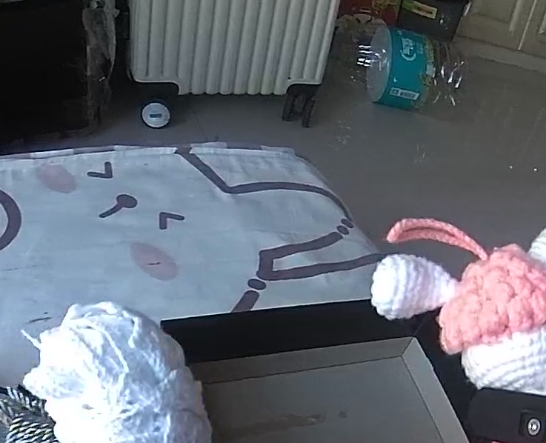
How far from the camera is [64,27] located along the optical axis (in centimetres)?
72.2

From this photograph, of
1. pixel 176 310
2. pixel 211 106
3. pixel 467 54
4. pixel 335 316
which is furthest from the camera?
pixel 467 54

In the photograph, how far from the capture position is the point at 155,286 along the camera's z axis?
409 millimetres

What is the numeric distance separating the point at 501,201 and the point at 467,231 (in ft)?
0.558

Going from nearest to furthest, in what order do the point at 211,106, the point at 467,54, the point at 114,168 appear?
the point at 114,168
the point at 211,106
the point at 467,54

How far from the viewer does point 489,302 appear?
0.183 meters

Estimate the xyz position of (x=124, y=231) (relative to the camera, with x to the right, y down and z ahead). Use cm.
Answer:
(-12.4, 0.7, 45.1)

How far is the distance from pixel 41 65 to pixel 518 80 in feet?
4.901

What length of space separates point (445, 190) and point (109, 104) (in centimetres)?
61.2

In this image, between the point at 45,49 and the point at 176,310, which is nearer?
the point at 176,310

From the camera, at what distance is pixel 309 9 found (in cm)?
89.0

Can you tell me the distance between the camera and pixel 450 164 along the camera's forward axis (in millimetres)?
1051

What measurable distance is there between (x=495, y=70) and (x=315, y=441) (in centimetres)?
162.2

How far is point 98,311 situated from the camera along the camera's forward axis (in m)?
0.135

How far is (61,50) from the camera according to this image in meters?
0.737

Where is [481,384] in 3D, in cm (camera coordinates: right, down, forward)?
(7.9, 5.5, 18.7)

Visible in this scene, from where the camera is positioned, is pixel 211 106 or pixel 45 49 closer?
pixel 45 49

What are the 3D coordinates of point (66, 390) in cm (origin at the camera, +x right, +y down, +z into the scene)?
(-4.9, 4.0, 12.2)

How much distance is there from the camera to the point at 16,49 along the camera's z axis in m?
0.700

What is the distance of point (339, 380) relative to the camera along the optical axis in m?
0.374

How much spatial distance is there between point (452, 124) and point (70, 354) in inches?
47.18

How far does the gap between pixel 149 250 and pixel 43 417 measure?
0.619 feet

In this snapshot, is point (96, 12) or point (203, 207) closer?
point (203, 207)
